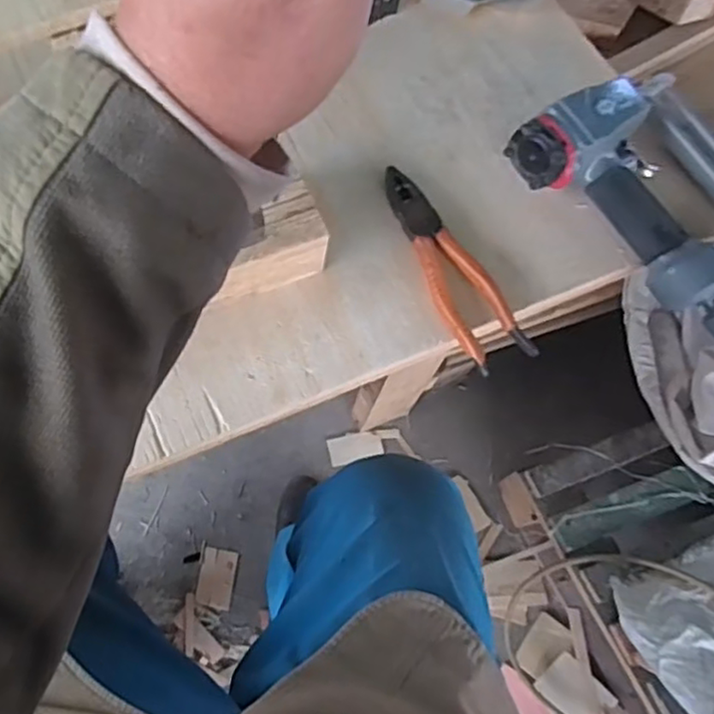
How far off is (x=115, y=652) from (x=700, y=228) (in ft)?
2.030

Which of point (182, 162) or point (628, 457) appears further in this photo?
point (628, 457)

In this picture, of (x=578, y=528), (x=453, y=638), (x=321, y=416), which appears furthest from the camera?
(x=321, y=416)

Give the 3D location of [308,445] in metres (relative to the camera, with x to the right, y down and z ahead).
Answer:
(-0.095, 0.156, 1.161)

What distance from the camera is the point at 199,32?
15.3 cm

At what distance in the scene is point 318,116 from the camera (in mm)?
643

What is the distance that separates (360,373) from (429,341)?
6.4cm

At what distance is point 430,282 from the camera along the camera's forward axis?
563 millimetres

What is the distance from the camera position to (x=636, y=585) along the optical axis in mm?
984

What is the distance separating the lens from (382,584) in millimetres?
566

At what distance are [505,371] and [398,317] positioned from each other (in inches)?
30.84

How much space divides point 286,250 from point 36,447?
33.3 cm

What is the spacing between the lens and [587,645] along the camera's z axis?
108.9 cm

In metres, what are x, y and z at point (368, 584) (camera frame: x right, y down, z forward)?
(0.005, 0.192, 0.563)

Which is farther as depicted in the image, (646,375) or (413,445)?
(413,445)

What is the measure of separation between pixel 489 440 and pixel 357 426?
0.229m

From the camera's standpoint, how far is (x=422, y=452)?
47.17 inches

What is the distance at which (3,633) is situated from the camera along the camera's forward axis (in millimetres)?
200

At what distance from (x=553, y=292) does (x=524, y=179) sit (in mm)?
113

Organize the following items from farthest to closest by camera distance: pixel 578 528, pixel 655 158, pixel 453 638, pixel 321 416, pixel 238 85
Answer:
pixel 321 416
pixel 578 528
pixel 655 158
pixel 453 638
pixel 238 85

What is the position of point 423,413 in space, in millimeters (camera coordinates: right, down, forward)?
(108, 102, 1225)

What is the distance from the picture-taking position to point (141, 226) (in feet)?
0.576

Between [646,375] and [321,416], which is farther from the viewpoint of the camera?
[321,416]
